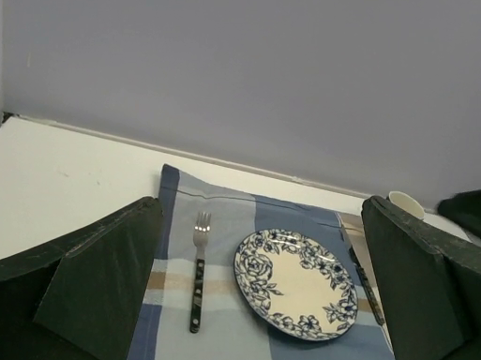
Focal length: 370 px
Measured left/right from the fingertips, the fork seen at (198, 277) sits 108 millimeters left.
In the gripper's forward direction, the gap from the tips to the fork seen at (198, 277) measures 123 millimeters.
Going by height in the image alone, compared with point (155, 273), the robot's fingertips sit higher.
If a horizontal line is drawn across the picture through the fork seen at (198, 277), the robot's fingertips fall above it.
